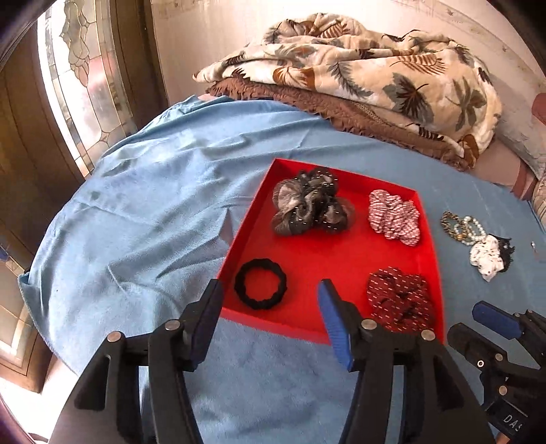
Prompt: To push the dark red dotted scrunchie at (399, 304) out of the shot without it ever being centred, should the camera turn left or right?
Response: Left

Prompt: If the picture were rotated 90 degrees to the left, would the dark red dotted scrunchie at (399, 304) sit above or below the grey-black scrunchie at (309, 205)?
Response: Above

